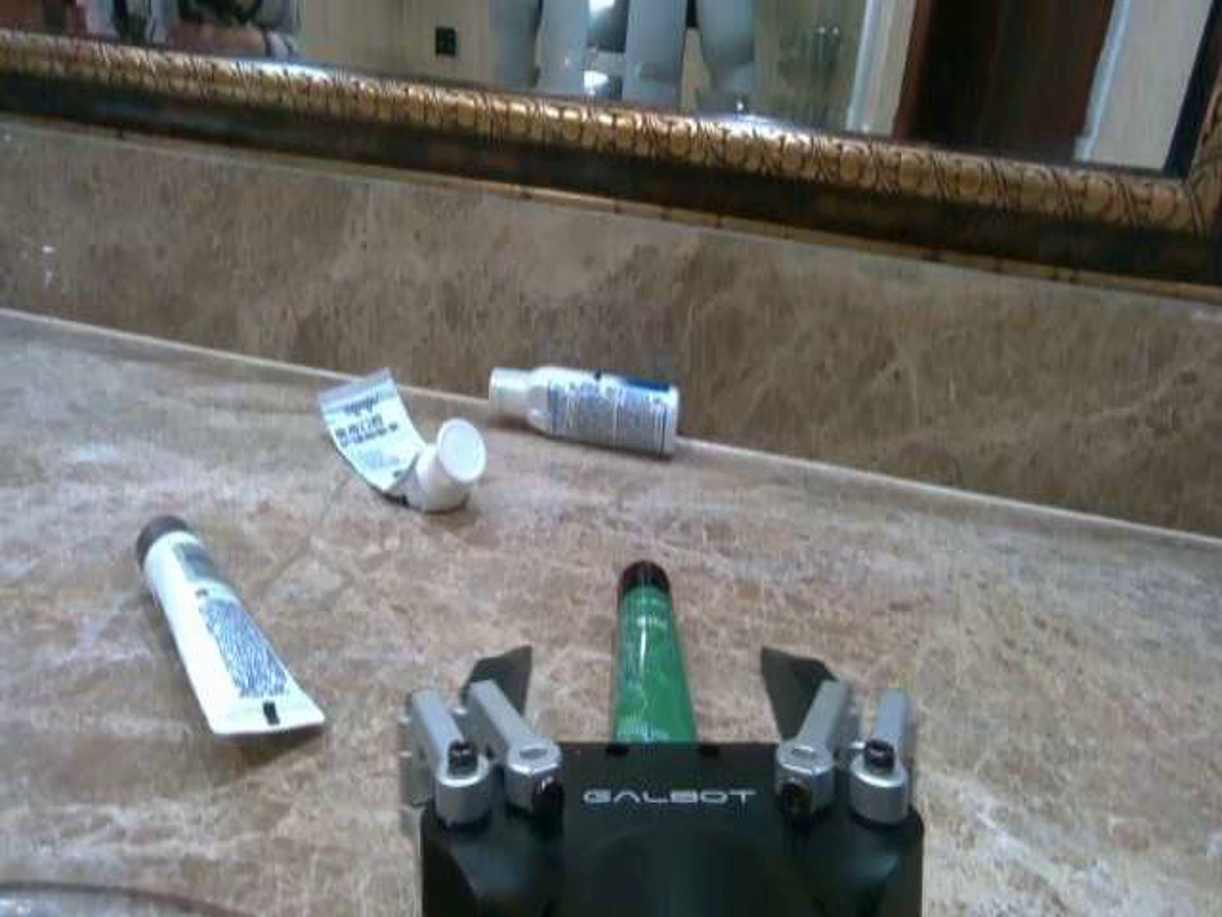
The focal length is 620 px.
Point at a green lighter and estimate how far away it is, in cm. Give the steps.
Pixel: (652, 660)
Endpoints: (615, 651), (682, 651)
Span in the image = 682 - 615 = 67 px
True span ≈ 2.5 cm
Distance = focal length * true span / span in the image = 620 * 2.5 / 67 = 23.1 cm
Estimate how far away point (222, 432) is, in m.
0.401
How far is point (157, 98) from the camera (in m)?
0.490
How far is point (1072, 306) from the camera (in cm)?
42.8
